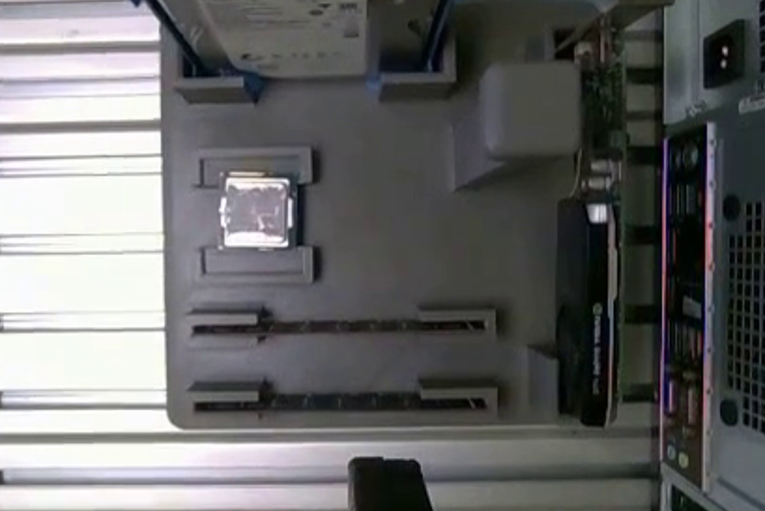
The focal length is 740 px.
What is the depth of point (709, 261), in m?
0.308
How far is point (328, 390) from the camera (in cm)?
36.0
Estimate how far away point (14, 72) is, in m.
0.370
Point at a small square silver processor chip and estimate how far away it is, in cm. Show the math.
Pixel: (255, 203)
Edge pixels: (221, 211), (294, 211)
Size in the image = 294 - 221 = 73 px
Real size ≈ 3.4 cm
Depth = focal length * real size / size in the image = 740 * 3.4 / 73 = 34.5 cm
